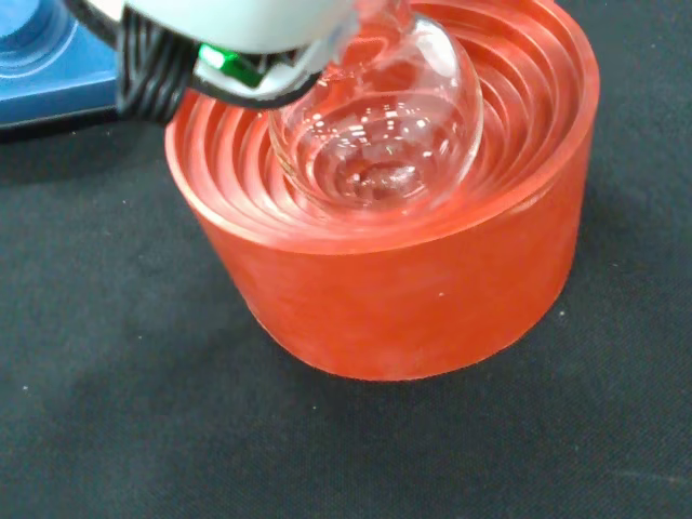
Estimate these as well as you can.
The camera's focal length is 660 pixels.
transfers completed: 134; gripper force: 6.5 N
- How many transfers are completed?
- 134 transfers have been completed.
- Compare the depth of pixel (597, 493) and pixel (579, 296); which is closer to the camera?
- Pixel (597, 493) is closer.
- Quick one: depth of the stand near (412, 292)? I need it in cm. Roughly is fine.
- The stand near (412, 292) sits about 13 centimetres away.
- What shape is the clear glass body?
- round, like a ball
- What's the z-distance of pixel (210, 409) from the camera? I need it in cm. Roughly is fine.
- I'd estimate 16 centimetres.
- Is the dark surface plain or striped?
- plain
- What is the depth value of pixel (407, 20)? I need it in cm. Roughly is fine.
- It's roughly 14 centimetres from the lens.
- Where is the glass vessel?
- in the red stand
